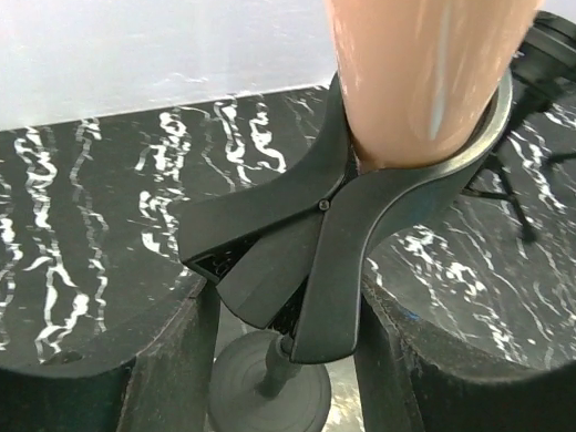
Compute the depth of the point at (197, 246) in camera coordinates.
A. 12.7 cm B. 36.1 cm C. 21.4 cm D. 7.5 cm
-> A.
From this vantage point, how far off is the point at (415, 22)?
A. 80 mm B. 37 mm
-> A.
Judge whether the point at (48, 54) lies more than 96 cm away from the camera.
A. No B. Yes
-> A.
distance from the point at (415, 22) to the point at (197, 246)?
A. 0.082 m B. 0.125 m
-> A.
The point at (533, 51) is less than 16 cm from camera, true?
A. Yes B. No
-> B.
